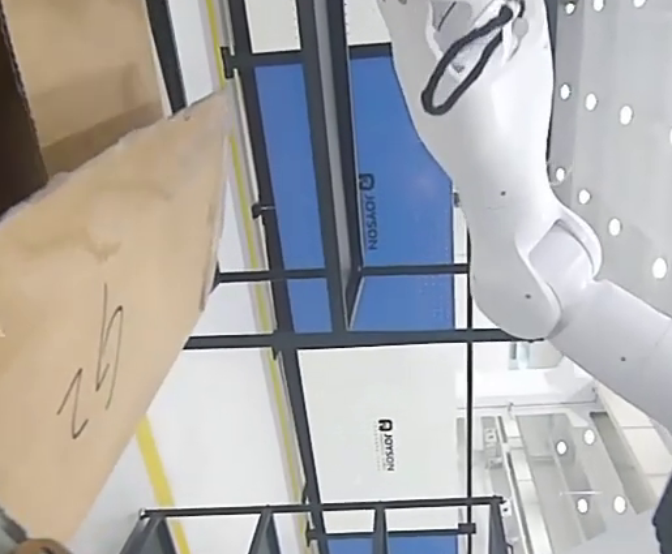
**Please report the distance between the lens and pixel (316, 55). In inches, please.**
40.6 in.

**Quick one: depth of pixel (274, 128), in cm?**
322.7 cm.

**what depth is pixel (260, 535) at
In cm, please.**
171.9 cm.

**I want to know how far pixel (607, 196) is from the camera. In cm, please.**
571.7 cm.

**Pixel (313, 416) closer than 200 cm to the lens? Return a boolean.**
False

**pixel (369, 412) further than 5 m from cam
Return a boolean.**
False

